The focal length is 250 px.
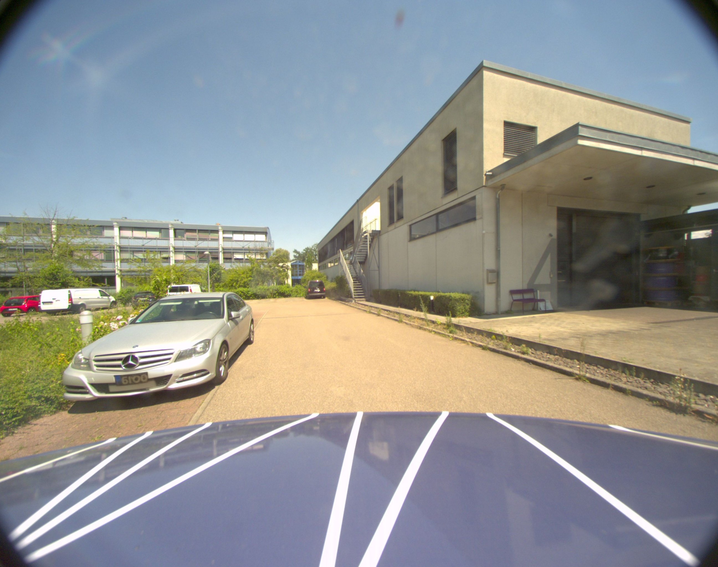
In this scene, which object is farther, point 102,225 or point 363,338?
point 102,225

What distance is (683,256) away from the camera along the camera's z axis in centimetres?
1174

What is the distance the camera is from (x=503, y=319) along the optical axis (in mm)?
9074

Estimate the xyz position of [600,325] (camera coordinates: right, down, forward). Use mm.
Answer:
(7131, 1167, 7494)

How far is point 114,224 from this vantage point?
105 ft

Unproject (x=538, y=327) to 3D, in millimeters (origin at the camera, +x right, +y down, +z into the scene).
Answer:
(5282, 1229, 7468)

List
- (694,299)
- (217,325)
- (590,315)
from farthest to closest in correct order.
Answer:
(694,299), (590,315), (217,325)

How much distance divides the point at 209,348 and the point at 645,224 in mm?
16615

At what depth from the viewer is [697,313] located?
948 centimetres

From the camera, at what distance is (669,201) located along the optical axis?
36.0ft

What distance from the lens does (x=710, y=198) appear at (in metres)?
10.5

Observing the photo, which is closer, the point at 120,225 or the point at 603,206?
the point at 603,206

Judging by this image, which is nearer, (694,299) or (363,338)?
(363,338)

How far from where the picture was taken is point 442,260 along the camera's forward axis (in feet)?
38.2

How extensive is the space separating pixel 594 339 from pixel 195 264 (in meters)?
41.2

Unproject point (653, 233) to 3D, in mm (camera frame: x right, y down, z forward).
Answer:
(13495, -2430, 11596)

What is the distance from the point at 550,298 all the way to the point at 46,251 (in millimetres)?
45141

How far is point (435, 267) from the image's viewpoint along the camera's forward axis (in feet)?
39.5

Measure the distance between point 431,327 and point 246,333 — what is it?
5653 mm

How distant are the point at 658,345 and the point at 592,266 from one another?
24.7ft

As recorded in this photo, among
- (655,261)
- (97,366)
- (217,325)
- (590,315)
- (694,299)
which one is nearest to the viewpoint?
(97,366)

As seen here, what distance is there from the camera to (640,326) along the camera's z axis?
7.41m

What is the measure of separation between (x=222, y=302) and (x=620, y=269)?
16550mm
